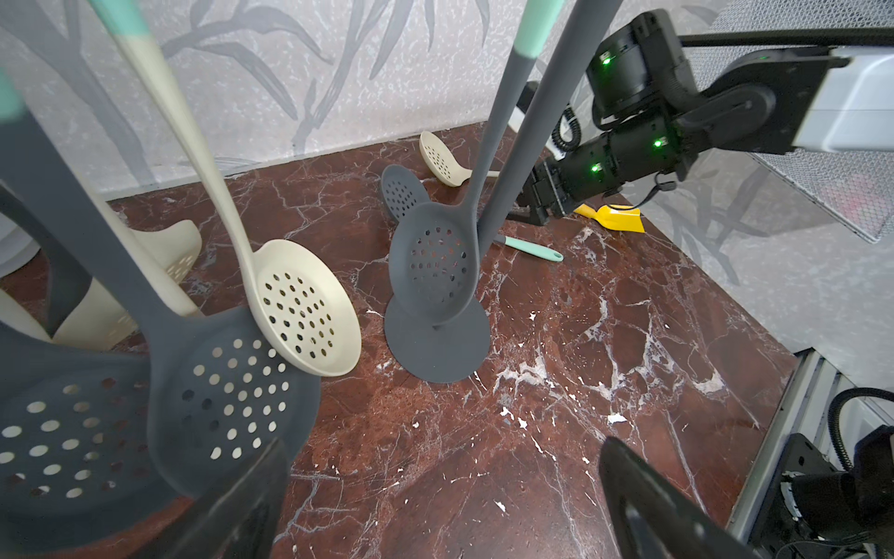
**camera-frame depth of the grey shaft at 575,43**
The grey shaft at 575,43 is at a depth of 0.161 meters.

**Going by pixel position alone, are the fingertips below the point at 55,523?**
No.

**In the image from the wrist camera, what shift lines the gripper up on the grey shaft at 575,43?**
The lateral and vertical move bringing the gripper in line with the grey shaft at 575,43 is 0.067 meters right and 0.116 meters up.

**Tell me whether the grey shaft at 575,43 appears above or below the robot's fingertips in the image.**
The grey shaft at 575,43 appears above the robot's fingertips in the image.

